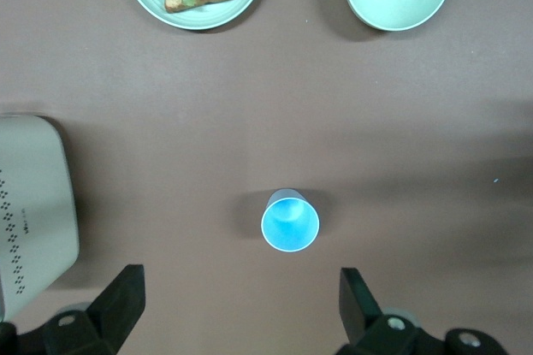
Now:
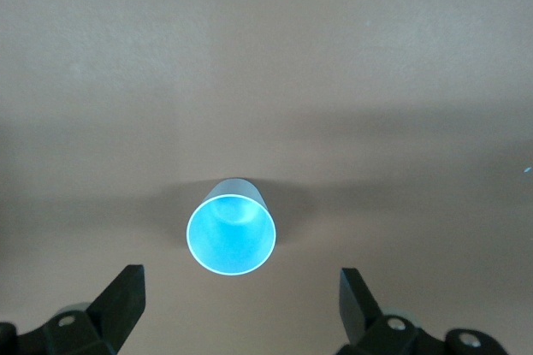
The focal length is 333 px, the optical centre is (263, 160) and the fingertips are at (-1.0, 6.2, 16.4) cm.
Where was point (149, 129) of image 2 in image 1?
[228, 155]
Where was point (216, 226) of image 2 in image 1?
[275, 223]
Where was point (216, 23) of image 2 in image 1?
[275, 84]
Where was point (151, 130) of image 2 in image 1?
[229, 155]
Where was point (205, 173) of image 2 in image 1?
[266, 185]
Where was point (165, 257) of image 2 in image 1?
[236, 247]
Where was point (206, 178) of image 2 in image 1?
[266, 188]
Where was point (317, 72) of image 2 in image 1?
[342, 113]
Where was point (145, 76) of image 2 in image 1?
[226, 119]
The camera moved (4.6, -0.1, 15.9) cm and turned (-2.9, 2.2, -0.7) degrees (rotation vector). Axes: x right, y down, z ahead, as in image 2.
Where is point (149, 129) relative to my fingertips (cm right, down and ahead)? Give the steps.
Same point in image 1: (228, 155)
Lens distortion: small
Corrected for the turn = (228, 155) rotated by (2.9, -2.2, 0.7) degrees = (215, 138)
Parallax in x = 215 - 149 = 66 px
Pixels from centre = 215 - 263 = -48 px
Depth = (focal length * move right - pixels from centre * move ahead) / parallax = (333 * 4.6 - (-48) * 15.9) / 66 = (1531.8 - (-763.2)) / 66 = 2295 / 66 = 34.8 cm
Right of the camera = (x - centre x) * depth / focal length = (149 - 263) * 34.8 / 333 = -11.9 cm
Down from the camera = (y - centre y) * depth / focal length = (129 - 160) * 34.8 / 333 = -3.2 cm
Offset = (right, down, depth) - fingertips = (-11.9, -3.2, 34.8) - (-1.0, 6.2, 16.4) = (-10.9, -9.4, 18.4) cm
If I closed now, would that point be between the fingertips? no
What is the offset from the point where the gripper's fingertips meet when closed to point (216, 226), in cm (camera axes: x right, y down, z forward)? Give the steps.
Same point in image 1: (275, 223)
Lens distortion: small
Corrected for the turn = (275, 223) rotated by (2.9, -2.2, 0.7) degrees = (261, 206)
Parallax in x = 261 - 216 = 45 px
Pixels from centre = 261 - 263 = -2 px
Depth = (focal length * move right - pixels from centre * move ahead) / parallax = (333 * 4.6 - (-2) * 15.9) / 45 = (1531.8 - (-31.8)) / 45 = 1563.6 / 45 = 34.7 cm
Right of the camera = (x - centre x) * depth / focal length = (216 - 263) * 34.7 / 333 = -4.9 cm
Down from the camera = (y - centre y) * depth / focal length = (226 - 160) * 34.7 / 333 = 6.9 cm
Offset = (right, down, depth) - fingertips = (-4.9, 6.9, 34.7) - (-1.0, 6.2, 16.4) = (-3.9, 0.7, 18.3) cm
If I closed now, would that point be between the fingertips? no
